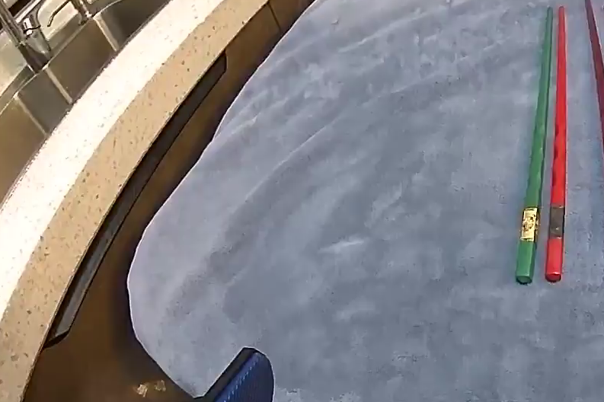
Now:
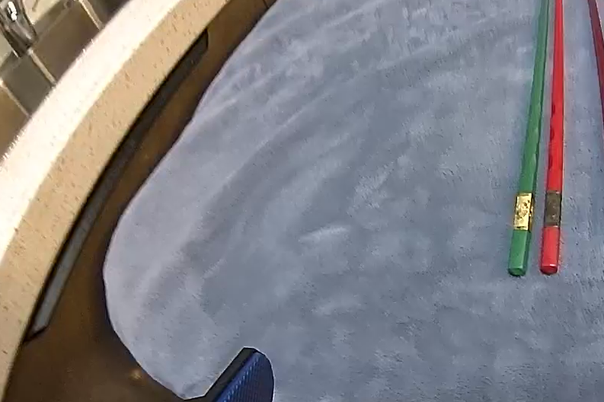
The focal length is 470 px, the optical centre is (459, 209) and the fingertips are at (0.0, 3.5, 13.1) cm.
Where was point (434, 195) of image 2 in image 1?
[446, 210]
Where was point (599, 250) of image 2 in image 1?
[599, 258]
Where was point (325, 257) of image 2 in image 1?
[344, 267]
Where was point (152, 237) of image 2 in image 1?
[176, 249]
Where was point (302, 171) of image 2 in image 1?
[321, 188]
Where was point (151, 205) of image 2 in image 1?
[174, 218]
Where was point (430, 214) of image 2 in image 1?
[442, 227]
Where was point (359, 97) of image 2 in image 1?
[374, 118]
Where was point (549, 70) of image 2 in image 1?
[553, 93]
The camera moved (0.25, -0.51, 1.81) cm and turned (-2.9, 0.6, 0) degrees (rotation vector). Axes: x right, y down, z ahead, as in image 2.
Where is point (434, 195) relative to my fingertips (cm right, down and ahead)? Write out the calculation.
Match in image 1: (446, 210)
Lens distortion: small
With the camera's turn undone = (446, 210) rotated by (2.9, -0.6, 0) degrees = (441, 186)
Shift in y = 186 - 195 = -9 px, too small to triangulate
Depth: about 22.9 cm
Right of the camera = (x - centre x) * depth / focal length = (434 - 459) * 22.9 / 470 = -1.2 cm
Down from the camera = (y - centre y) * depth / focal length = (195 - 209) * 22.9 / 470 = -0.7 cm
From the fingertips = (right, down, depth) - fingertips = (-1.2, -0.7, 22.9) - (0.0, 3.5, 13.1) = (-1.2, -4.2, 9.8) cm
Between the fingers? no
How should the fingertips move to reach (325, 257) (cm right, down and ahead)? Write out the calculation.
Match in image 1: (344, 267)
Lens distortion: too large to triangulate
Depth: about 21.9 cm
Right of the camera: about -6.5 cm
Down from the camera: about 2.3 cm
From the fingertips = (right, down, depth) - fingertips = (-6.5, 2.3, 21.9) - (0.0, 3.5, 13.1) = (-6.5, -1.2, 8.8) cm
Between the fingers? no
